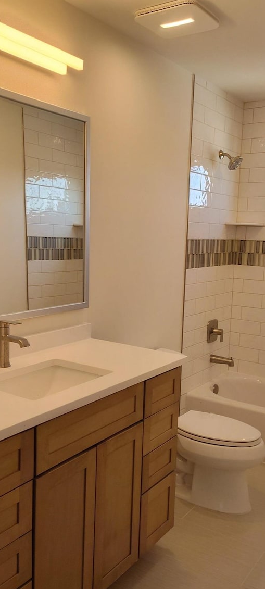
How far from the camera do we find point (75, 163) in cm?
233

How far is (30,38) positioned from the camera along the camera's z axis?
201 centimetres

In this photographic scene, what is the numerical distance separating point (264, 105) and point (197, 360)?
1937mm

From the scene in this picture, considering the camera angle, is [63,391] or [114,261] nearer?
[63,391]

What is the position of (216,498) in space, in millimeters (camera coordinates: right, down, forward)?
(454, 1103, 2832)

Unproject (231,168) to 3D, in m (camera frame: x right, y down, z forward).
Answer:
(0.69, -0.87, 3.67)

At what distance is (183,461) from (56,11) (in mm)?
2478

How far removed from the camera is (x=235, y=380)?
157 inches

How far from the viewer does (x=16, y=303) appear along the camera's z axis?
2.09 metres

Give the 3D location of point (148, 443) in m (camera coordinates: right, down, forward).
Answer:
(0.06, 0.60, 2.10)

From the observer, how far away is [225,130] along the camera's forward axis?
3737 mm

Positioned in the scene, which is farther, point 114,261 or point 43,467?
point 114,261

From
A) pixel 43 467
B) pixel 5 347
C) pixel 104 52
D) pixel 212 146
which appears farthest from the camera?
pixel 212 146

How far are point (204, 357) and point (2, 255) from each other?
2.06m

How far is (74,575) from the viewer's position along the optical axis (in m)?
1.73

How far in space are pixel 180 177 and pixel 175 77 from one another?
566mm

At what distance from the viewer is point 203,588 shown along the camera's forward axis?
2.19 meters

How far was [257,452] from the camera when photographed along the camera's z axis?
2.73 meters

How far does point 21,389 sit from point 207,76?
7.74 ft

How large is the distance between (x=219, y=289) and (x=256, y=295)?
0.34 meters

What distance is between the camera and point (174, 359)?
219cm

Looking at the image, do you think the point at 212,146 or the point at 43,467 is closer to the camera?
the point at 43,467

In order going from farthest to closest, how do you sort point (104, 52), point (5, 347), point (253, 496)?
point (253, 496) → point (104, 52) → point (5, 347)
